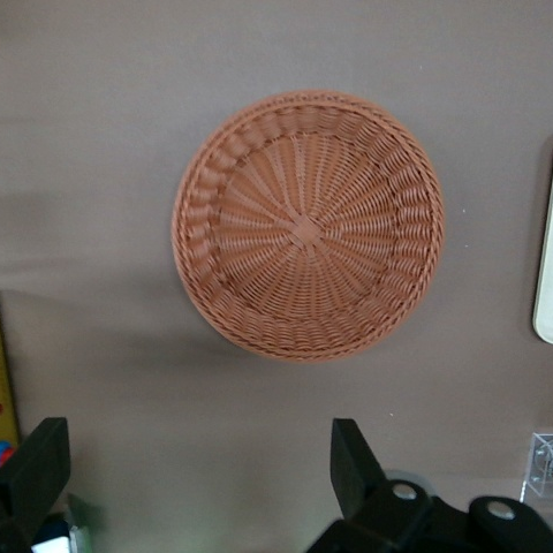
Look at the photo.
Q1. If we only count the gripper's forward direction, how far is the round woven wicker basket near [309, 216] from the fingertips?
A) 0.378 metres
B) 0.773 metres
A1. A) 0.378 metres

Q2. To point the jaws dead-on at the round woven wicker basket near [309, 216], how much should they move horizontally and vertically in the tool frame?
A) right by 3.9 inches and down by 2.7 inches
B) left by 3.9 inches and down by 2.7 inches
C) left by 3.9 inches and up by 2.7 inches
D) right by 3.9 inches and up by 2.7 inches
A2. D) right by 3.9 inches and up by 2.7 inches

